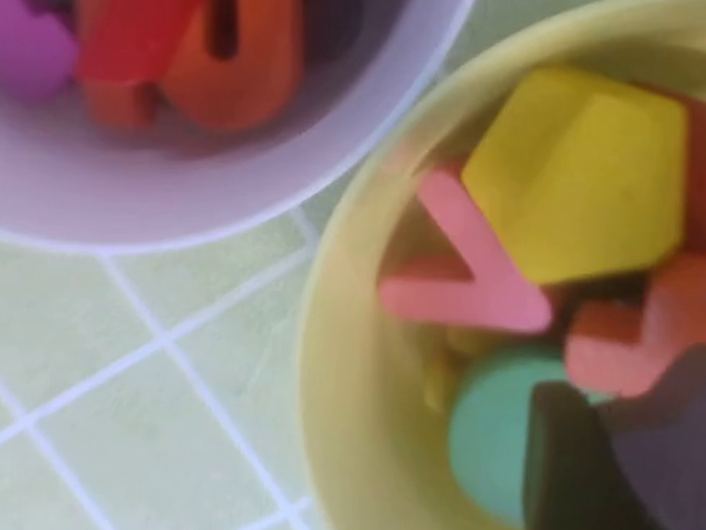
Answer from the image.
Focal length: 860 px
<question>The point at x=473, y=335: more than 8 centimetres from the lens or not? Answer yes or no.</question>
<answer>Yes</answer>
<question>Could you estimate how far the lilac bowl at x=292, y=174 is from the camera? Reply in plain English.</question>
<answer>Depth: 14.7 centimetres.</answer>
<question>Looking at this photo, what's the depth of the point at x=327, y=143? Reply in plain English.</question>
<answer>Estimated at 14.9 centimetres.</answer>
<question>What's the depth of the point at x=374, y=80 in this frame? Reply in plain English.</question>
<answer>Estimated at 15.6 centimetres.</answer>
